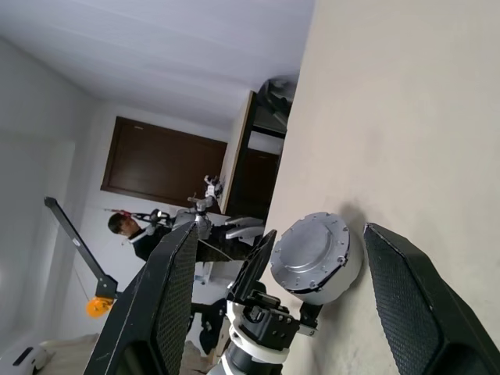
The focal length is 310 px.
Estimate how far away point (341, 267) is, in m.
0.269
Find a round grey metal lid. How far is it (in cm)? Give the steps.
Pixel: (311, 249)
Endpoints: (276, 280), (344, 222)
Size in pixels = sqrt((344 - 276)^2 + (280 - 222)^2) = 89 px
Actual size ≈ 8.9 cm
Depth = focal length * actual size / size in pixels = 310 * 8.9 / 89 = 31.0 cm
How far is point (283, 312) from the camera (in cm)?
31.1
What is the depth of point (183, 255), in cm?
8.5
